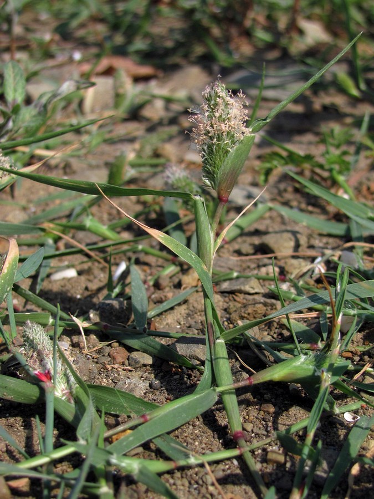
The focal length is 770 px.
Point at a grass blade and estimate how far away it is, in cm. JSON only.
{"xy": [300, 90], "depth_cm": 16.5}
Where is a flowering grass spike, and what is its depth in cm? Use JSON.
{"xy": [220, 136], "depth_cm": 16.1}
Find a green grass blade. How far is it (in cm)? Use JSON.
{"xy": [167, 420], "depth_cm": 15.5}
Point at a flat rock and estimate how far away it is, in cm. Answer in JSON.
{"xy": [280, 242], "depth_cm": 22.9}
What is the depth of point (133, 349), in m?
0.189
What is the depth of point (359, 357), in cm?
18.2
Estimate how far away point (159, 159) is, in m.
0.286
